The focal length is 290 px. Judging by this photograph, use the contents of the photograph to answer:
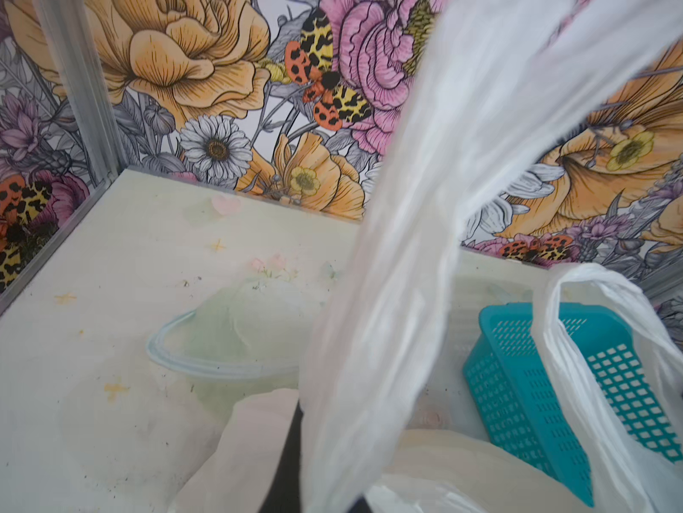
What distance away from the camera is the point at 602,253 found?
2.263ft

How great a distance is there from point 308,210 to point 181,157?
0.849ft

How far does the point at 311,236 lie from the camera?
20.86 inches

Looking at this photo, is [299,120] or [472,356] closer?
[472,356]

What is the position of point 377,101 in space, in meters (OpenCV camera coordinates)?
(0.054, -0.226, 0.445)

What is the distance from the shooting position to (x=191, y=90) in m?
0.429

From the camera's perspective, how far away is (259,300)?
42.1 centimetres

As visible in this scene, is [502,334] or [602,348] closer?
[502,334]

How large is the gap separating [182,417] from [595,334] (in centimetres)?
60.2

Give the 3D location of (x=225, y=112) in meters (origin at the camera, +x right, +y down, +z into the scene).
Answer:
(-0.194, -0.223, 0.454)

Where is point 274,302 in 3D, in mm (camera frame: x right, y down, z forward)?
(-103, 63, 425)

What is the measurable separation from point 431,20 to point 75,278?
22.27 inches

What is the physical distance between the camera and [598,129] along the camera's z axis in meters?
0.484

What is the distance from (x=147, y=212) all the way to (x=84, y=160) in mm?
145

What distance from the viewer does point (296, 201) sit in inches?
23.04

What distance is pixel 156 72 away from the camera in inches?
16.02

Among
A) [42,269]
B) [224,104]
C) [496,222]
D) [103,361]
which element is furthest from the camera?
[496,222]

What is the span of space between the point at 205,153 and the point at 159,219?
5.64 inches

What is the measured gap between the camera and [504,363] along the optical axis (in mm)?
349

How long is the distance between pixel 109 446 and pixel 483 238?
2.280ft

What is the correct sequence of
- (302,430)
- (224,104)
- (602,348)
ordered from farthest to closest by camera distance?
(602,348), (224,104), (302,430)

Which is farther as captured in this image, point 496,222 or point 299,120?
point 496,222

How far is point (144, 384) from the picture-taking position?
0.313m
